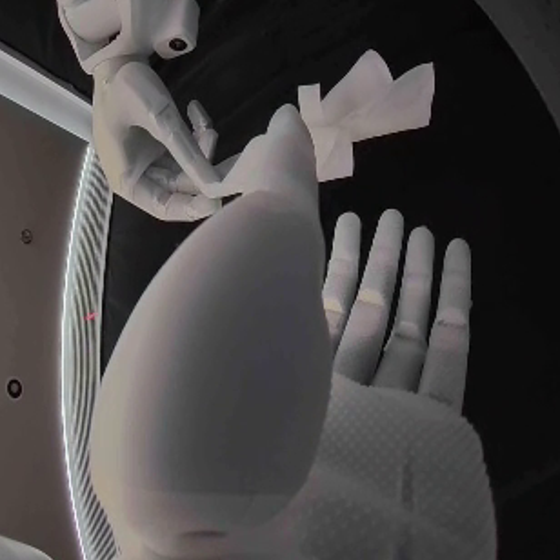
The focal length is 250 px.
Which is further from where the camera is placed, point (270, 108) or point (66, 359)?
point (66, 359)

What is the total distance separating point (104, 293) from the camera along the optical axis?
1.245 metres

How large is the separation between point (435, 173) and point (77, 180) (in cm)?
166.4

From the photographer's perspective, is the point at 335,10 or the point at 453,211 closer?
the point at 453,211

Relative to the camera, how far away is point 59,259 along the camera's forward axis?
3.338 feet

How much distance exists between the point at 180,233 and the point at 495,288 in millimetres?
942

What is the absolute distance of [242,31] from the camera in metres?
0.768

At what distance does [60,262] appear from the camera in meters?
1.029

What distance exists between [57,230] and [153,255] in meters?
0.679

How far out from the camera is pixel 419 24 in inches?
17.39

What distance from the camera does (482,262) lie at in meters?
0.394

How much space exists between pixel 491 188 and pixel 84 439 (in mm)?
1864

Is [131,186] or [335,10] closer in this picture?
[131,186]

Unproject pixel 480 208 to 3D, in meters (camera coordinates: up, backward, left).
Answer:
(0.104, -0.393, -0.404)

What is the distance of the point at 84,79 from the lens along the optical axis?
984 mm

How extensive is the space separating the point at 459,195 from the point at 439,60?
27.7cm

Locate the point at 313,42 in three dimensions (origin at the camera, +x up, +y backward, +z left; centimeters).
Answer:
(56.7, -60.3, -10.6)

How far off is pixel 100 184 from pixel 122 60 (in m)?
1.488

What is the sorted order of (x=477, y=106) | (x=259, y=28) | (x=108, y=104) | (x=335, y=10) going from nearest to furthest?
1. (x=108, y=104)
2. (x=477, y=106)
3. (x=335, y=10)
4. (x=259, y=28)

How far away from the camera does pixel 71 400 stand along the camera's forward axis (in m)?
1.018

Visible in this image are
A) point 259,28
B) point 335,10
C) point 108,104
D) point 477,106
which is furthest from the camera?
point 259,28

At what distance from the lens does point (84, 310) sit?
1.142 metres

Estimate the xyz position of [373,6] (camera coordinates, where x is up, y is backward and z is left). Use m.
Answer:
(0.615, -0.502, -0.277)
